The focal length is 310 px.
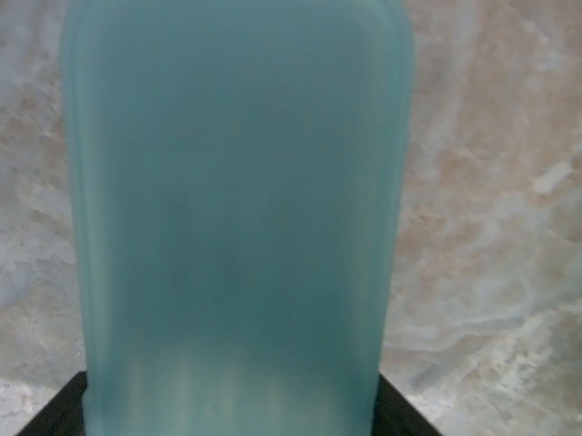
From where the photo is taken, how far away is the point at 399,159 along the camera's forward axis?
8.7 cm

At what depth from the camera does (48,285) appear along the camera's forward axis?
3.03 inches

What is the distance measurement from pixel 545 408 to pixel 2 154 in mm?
175

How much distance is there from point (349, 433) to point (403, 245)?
0.05 m

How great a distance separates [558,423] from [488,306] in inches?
1.85

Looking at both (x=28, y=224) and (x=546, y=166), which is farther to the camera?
(x=546, y=166)

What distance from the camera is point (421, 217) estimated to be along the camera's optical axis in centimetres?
9.3

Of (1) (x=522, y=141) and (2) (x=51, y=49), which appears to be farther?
(1) (x=522, y=141)

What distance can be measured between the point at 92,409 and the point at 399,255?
0.10m

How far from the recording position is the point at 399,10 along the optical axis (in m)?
0.08

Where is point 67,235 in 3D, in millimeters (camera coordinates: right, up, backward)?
(-62, -5, -75)

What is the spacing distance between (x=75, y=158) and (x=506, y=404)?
0.472 feet

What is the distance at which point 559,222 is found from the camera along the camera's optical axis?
0.10 meters

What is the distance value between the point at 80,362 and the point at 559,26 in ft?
0.50

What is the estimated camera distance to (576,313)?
107 mm

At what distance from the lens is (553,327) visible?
0.11 m

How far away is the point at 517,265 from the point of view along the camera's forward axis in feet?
0.33

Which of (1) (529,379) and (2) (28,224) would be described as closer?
(2) (28,224)

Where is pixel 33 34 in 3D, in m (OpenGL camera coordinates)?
(-0.064, 0.043, -0.064)

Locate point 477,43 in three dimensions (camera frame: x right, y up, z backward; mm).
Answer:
(44, 40, -85)

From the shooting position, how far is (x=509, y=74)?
0.09 m
